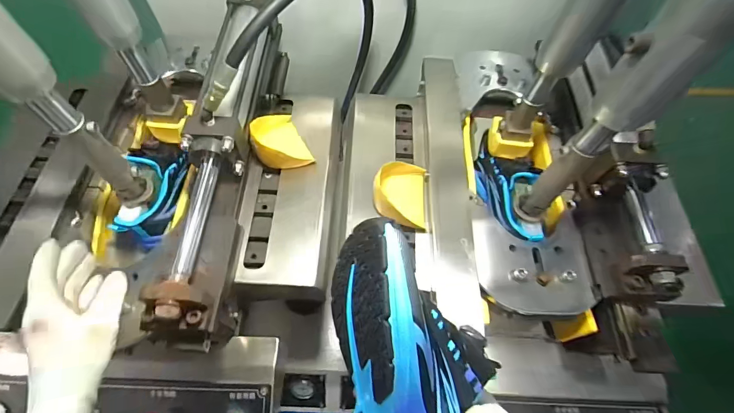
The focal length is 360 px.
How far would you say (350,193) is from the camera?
1.853ft

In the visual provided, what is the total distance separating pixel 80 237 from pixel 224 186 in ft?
0.693

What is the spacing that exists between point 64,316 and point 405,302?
0.317 metres

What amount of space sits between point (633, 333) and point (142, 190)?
2.235ft

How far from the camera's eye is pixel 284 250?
0.529 m

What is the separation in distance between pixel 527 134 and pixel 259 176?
0.436 m

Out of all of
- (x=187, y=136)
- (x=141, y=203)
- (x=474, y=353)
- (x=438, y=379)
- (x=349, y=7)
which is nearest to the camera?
(x=438, y=379)

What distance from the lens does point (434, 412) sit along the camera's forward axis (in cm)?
27.1

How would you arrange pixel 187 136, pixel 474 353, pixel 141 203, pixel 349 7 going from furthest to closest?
pixel 349 7
pixel 141 203
pixel 187 136
pixel 474 353

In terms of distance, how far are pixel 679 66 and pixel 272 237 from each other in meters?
0.483

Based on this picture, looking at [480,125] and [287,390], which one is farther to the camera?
[287,390]

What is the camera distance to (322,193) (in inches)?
22.39

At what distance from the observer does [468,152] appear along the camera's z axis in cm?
62.0

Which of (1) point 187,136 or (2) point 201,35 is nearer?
(1) point 187,136

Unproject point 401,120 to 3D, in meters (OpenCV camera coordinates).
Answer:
(0.060, -0.150, 0.634)

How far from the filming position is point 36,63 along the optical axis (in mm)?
328

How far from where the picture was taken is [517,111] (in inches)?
22.60

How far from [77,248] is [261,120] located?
0.994 ft

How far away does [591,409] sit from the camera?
20.37 inches

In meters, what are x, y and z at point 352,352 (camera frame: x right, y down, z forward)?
(-0.012, 0.116, 0.289)

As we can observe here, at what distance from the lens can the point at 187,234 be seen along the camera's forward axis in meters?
0.436

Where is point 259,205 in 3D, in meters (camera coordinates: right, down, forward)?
(-0.167, -0.002, 0.561)

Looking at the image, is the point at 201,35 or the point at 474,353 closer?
the point at 474,353
